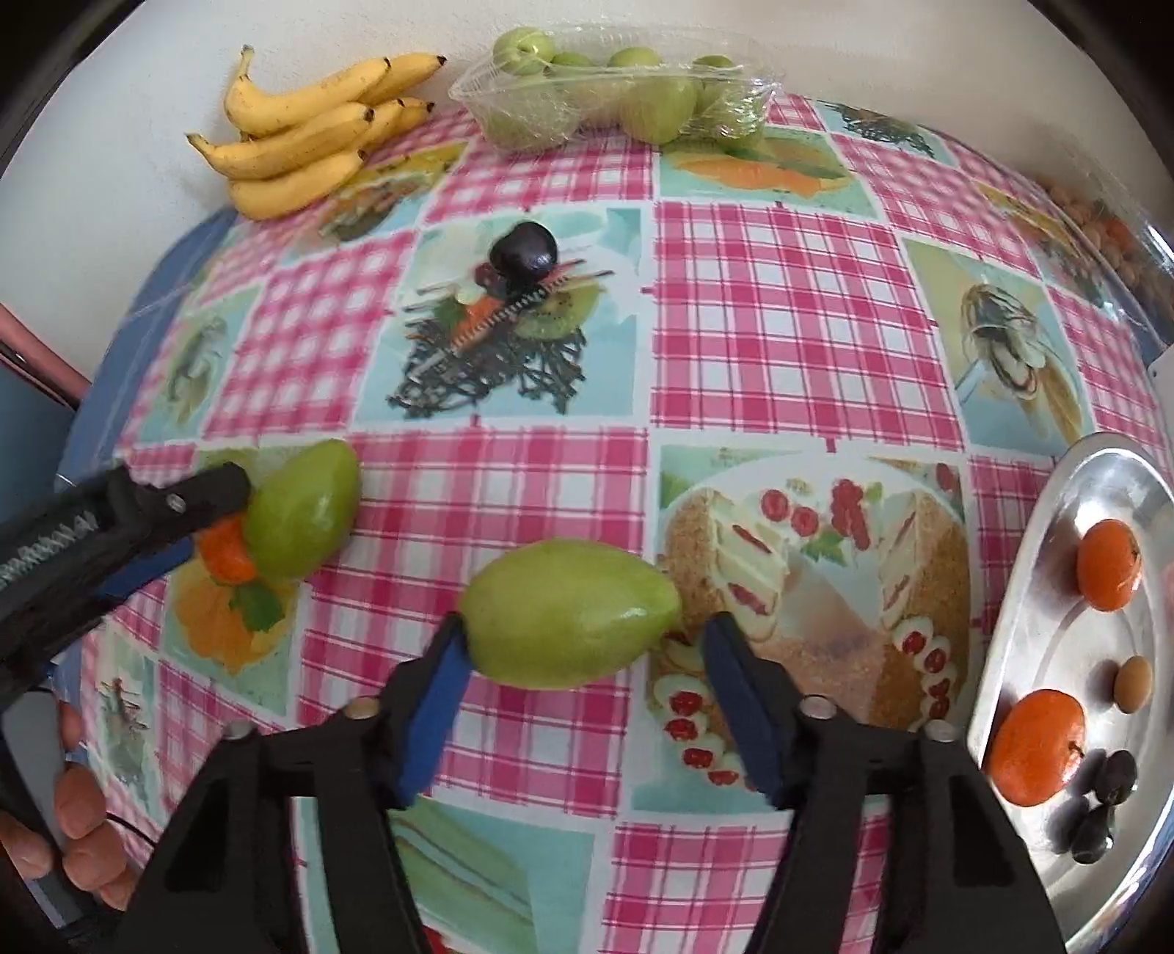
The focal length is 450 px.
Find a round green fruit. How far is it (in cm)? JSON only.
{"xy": [556, 614], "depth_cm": 10.1}
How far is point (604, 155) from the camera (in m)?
0.200
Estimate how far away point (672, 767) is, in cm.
11.5
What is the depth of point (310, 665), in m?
0.141
